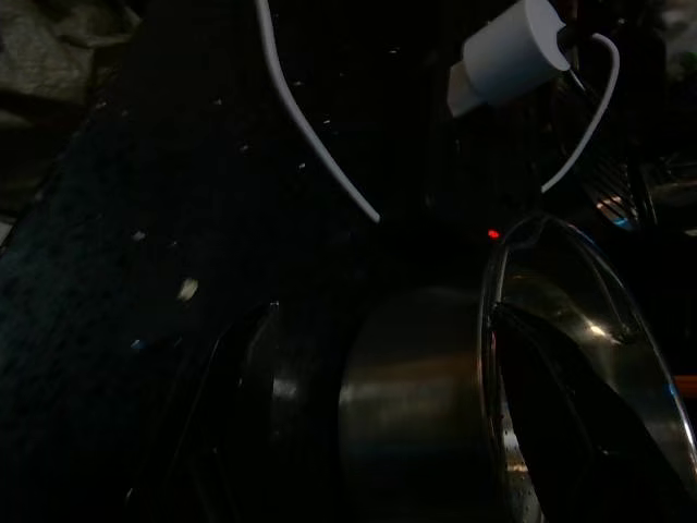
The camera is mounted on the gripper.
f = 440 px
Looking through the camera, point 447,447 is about 0.124 m away.
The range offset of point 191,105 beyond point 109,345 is 0.041 m.
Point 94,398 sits 0.116 m from the camera.
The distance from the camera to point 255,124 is 0.177 m.
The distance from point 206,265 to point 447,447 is 0.093 m.
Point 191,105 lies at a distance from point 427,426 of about 0.137 m.
